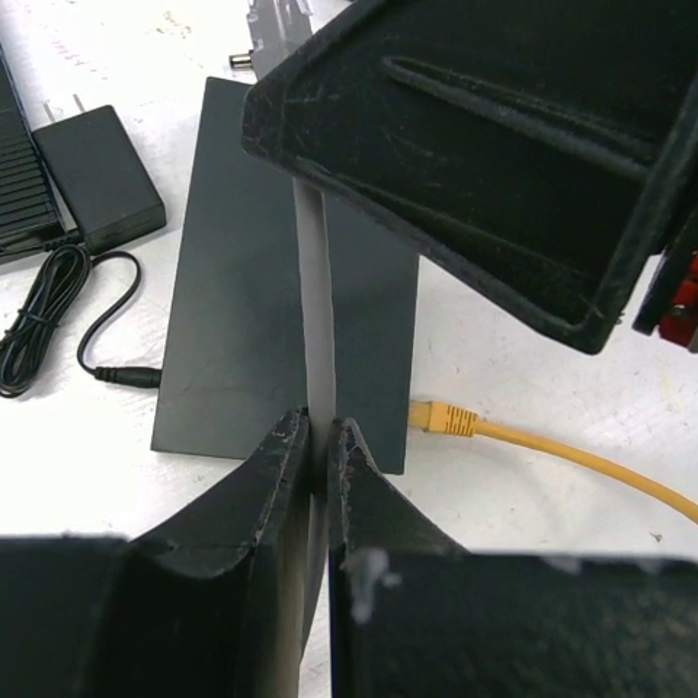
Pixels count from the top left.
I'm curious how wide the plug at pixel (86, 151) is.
34 millimetres
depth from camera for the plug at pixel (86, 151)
252 millimetres
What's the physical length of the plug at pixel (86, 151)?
53 millimetres
